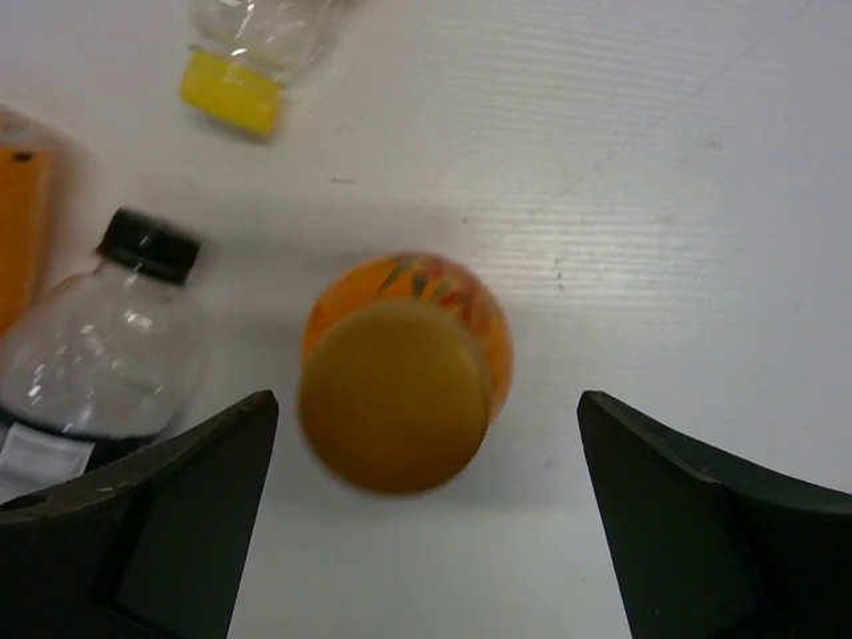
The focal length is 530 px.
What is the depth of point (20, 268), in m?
0.184
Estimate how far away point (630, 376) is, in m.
0.218
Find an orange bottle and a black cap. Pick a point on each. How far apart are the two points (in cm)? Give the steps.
Orange bottle: pixel (406, 345), depth ≈ 10.0 cm
Black cap: pixel (147, 245), depth ≈ 17.9 cm
Difference across the image ≈ 9.8 cm
Depth difference = 17.9 - 10.0 = 7.9 cm
Total distance = √(difference across the image² + depth difference²) = √(9.8² + 7.9²) = 12.6 cm
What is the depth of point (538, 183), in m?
0.210
